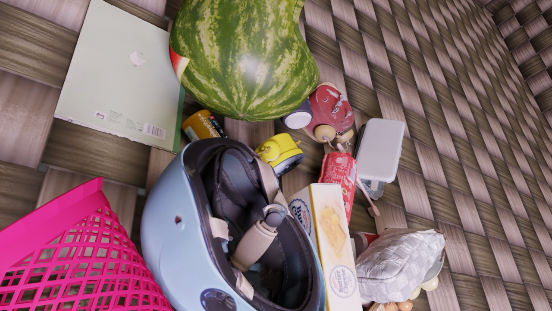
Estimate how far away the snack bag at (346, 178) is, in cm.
75.8
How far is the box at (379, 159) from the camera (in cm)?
90.6
